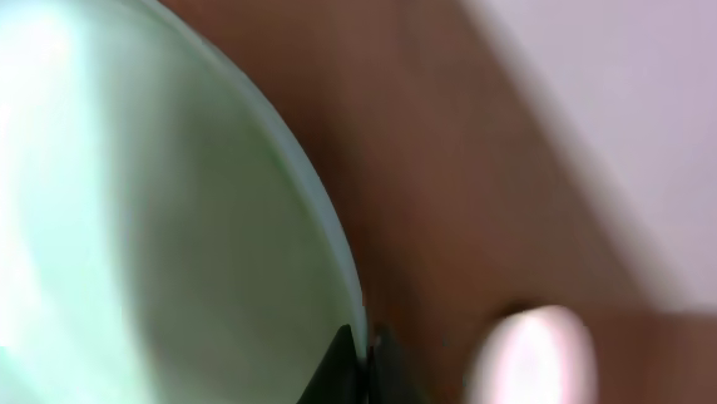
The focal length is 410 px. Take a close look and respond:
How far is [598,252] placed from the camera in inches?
24.68

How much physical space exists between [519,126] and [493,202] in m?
0.13

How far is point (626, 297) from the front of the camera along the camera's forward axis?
2.172 ft

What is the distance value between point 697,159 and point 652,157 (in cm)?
4.9

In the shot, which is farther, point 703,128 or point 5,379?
point 703,128

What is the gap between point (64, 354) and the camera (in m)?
0.14

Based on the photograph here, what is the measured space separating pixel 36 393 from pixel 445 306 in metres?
0.35

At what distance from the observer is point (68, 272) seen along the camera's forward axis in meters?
0.14

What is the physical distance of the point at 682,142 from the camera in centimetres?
52.2

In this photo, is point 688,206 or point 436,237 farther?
point 688,206

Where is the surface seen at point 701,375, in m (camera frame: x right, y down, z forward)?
(0.606, 0.307, 0.706)

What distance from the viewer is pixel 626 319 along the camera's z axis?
2.140ft

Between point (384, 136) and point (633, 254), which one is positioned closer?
point (384, 136)

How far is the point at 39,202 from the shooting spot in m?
0.13

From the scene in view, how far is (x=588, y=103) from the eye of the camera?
1.787 ft

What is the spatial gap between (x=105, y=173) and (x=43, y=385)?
0.09 m

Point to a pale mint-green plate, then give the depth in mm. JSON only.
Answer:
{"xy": [124, 211], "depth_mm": 126}

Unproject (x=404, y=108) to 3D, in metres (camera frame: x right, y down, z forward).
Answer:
(0.049, -0.098, 0.432)
